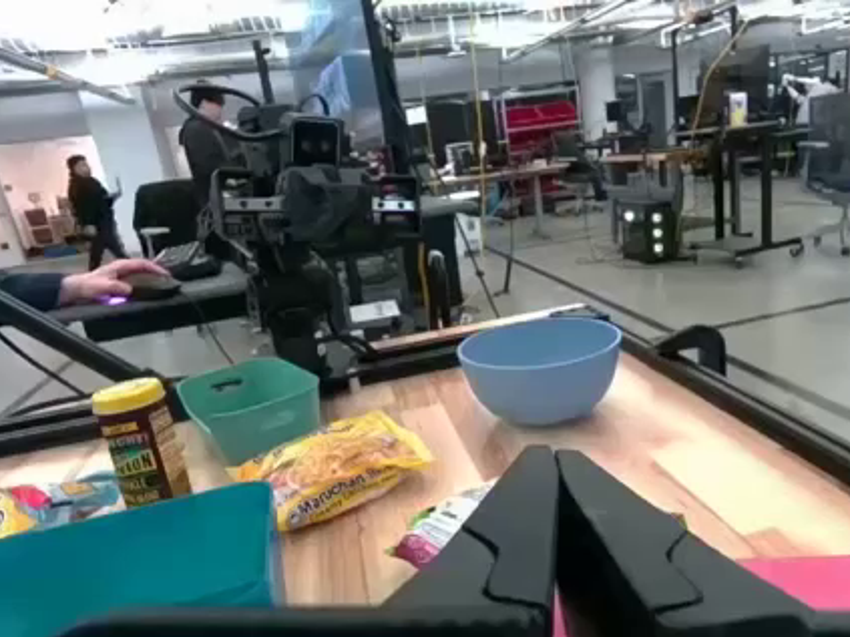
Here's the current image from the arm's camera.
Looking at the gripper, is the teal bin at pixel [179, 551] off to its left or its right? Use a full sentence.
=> In the photo, the teal bin at pixel [179, 551] is found to the left of the gripper.
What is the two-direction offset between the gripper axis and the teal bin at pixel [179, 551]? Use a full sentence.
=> The sideways and vertical offset from the gripper's axis to the teal bin at pixel [179, 551] is 0.20 m left and 0.19 m down.
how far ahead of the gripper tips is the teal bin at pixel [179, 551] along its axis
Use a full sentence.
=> The gripper's remaining advance to be level with the teal bin at pixel [179, 551] is 0.24 m.
